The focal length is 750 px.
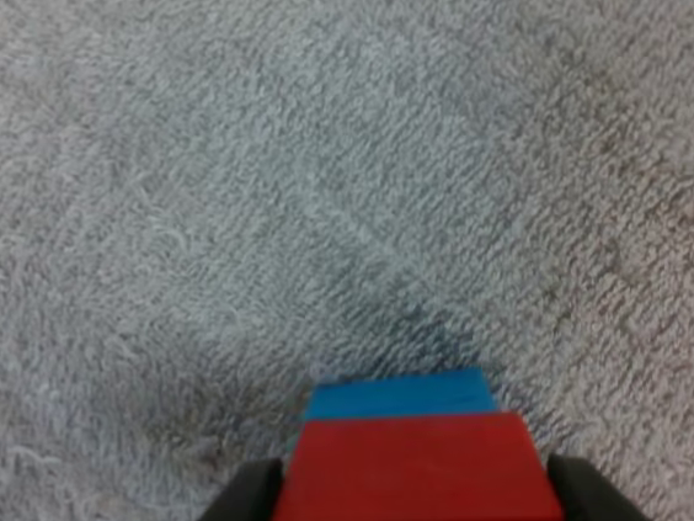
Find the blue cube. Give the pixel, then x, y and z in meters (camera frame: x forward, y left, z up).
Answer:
(395,397), at (0.164, -0.011, -0.030)

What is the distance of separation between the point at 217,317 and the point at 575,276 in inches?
3.34

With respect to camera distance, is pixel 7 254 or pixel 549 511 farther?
pixel 7 254

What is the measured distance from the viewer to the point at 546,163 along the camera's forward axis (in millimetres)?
174

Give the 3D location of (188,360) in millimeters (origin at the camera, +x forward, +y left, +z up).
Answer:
(177, 37, -23)

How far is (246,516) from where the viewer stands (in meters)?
0.09

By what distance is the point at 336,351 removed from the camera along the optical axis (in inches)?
6.96

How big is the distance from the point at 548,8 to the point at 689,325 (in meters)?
0.08

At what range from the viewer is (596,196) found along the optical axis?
0.572 ft

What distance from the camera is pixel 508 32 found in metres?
0.17

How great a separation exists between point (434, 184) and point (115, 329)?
0.08 m

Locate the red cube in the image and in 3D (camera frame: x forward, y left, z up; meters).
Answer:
[418,476], at (0.100, -0.010, -0.029)

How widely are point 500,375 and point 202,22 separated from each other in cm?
10.6

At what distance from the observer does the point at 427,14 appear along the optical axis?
0.17 metres

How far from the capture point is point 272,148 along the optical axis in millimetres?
174

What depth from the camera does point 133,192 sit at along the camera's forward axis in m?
0.17

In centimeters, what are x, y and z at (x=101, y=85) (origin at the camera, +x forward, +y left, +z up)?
(17.3, 5.5, 3.9)

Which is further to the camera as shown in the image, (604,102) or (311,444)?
(604,102)

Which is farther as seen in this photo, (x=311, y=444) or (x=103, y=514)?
(x=103, y=514)
